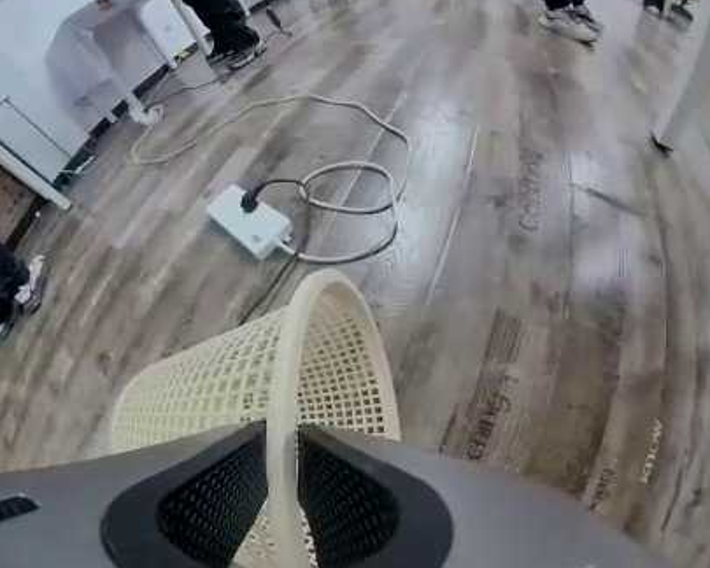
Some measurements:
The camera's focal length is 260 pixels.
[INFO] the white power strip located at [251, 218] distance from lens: 0.48 m
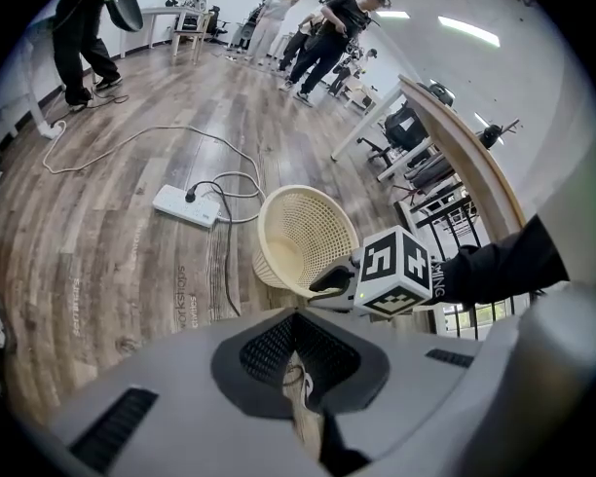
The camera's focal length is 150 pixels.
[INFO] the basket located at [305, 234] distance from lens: 0.50 m
